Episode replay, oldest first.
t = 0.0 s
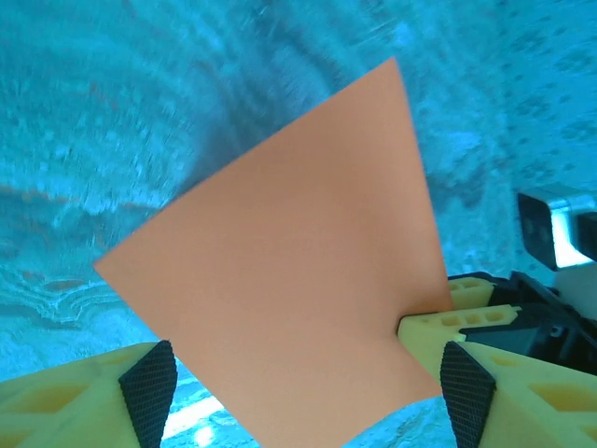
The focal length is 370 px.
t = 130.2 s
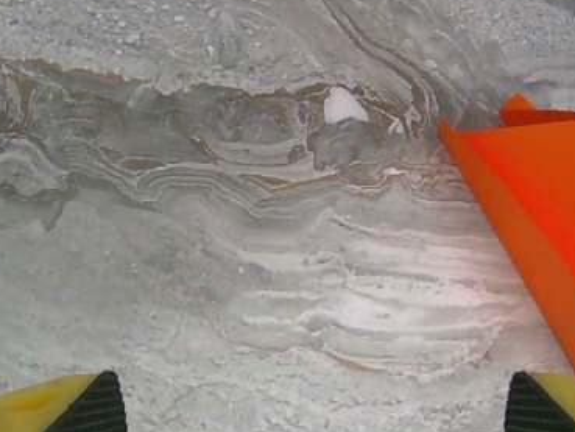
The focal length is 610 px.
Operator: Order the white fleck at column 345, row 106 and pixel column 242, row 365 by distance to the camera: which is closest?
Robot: pixel column 242, row 365
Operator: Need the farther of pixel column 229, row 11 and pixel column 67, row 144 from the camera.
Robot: pixel column 229, row 11
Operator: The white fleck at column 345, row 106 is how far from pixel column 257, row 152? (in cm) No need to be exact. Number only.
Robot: 5
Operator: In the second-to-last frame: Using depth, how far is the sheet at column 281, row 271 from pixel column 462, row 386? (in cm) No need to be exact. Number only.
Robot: 13
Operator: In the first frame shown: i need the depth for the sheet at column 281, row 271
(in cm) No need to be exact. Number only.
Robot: 20
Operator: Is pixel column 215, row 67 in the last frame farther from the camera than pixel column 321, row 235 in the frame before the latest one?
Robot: yes
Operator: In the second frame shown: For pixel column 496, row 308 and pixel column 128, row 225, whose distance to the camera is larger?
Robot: pixel column 496, row 308
